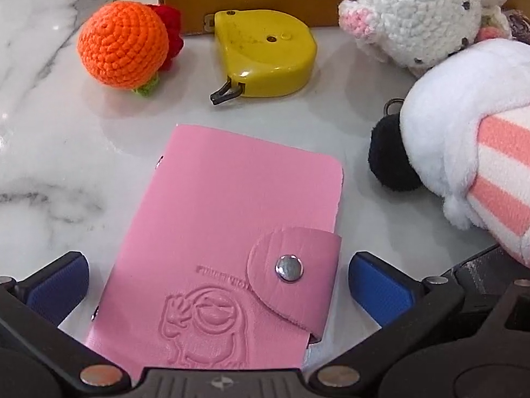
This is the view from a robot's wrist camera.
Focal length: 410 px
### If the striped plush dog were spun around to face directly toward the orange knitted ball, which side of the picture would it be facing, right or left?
left

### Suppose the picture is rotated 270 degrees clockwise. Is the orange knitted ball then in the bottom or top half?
bottom

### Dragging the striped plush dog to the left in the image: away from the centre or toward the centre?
toward the centre

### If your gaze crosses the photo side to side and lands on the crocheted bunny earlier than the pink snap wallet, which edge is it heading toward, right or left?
left

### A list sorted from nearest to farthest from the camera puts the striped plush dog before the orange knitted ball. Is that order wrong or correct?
correct

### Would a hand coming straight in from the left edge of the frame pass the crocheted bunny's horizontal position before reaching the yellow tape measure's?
no

